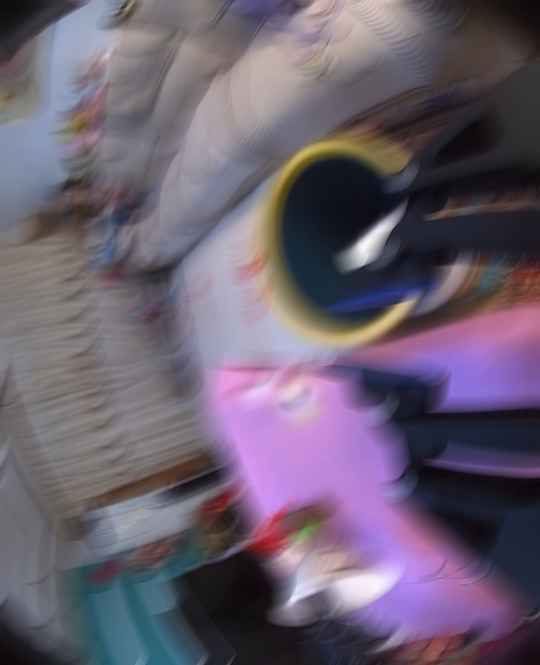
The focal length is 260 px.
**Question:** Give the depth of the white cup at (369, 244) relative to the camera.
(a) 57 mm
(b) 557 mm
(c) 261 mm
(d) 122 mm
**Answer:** (c) 261 mm

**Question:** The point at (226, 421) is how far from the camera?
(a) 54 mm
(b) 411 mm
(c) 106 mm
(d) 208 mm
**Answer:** (b) 411 mm

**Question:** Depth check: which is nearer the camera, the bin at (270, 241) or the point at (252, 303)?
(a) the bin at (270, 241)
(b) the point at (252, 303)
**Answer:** (a) the bin at (270, 241)

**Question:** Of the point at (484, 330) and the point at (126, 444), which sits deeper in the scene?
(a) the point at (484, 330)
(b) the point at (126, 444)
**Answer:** (b) the point at (126, 444)

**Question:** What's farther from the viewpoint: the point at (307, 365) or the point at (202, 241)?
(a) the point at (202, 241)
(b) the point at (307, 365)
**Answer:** (a) the point at (202, 241)

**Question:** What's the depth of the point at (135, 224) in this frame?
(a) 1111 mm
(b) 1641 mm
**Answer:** (b) 1641 mm

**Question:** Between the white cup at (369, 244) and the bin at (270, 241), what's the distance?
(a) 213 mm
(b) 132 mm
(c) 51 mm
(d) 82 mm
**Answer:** (b) 132 mm

